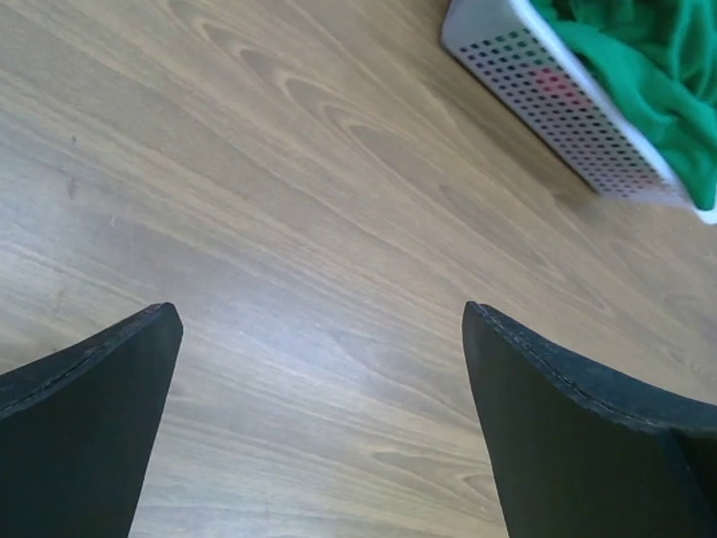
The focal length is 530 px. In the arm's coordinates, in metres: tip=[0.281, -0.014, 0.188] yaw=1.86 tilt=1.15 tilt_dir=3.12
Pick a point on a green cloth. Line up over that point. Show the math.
Green cloth: pixel (645, 2)
Where the gripper would land: (157, 329)
Error right in the image ≈ 0.285 m
Error up in the image ≈ 0.225 m
Image right, in the arm's axes = (cos(yaw), sin(yaw)) = (cos(1.86), sin(1.86)) = (-0.285, 0.958)
Image up, in the arm's axes = (-sin(yaw), cos(yaw)) = (-0.958, -0.285)
Move = error right × image right + error up × image up = 0.285 × (-0.285, 0.958) + 0.225 × (-0.958, -0.285) = (-0.297, 0.209) m
Goal = tip + move = (0.281, -0.014) + (-0.297, 0.209) = (-0.016, 0.195) m
Distance to move = √((-0.297)² + 0.209²) = 0.363 m
Lined up before the move (within 0.02 m)? 0.363 ≥ 0.02, so no
